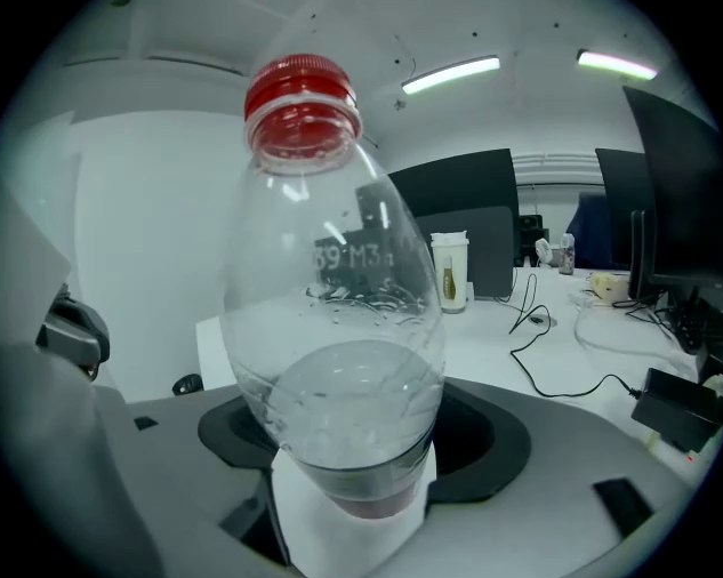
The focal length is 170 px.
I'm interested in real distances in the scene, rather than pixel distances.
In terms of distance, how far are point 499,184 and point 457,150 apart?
2811 mm

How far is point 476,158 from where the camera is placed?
42.6 centimetres

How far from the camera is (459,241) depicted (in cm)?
35.3

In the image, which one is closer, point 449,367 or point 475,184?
point 449,367

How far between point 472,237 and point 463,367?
0.34 meters

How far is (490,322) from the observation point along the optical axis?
32.3 centimetres

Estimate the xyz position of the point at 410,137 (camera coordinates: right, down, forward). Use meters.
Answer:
(0.881, -2.705, 2.488)

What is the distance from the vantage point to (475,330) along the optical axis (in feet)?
1.01

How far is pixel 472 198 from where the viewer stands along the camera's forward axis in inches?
18.89

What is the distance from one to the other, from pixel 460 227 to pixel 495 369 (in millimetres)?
363

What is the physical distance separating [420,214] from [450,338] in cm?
47.0

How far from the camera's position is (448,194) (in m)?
0.52

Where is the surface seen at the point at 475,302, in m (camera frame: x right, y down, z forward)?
(0.323, 0.036, 0.441)

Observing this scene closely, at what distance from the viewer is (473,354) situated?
0.793ft

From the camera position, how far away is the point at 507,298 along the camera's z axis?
41.5 cm

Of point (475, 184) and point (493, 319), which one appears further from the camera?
point (475, 184)

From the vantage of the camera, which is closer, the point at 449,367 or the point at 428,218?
the point at 449,367

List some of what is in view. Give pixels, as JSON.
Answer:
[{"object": "bottle", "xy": [340, 319]}]
